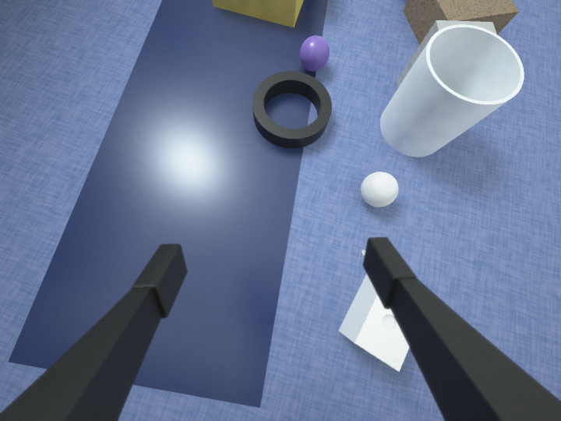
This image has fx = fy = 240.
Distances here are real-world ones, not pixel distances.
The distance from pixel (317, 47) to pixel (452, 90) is 7 in.
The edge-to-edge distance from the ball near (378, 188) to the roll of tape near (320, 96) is 3 in.
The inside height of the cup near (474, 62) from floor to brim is 4 in.
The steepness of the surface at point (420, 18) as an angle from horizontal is 90°.
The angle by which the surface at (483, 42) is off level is 90°.
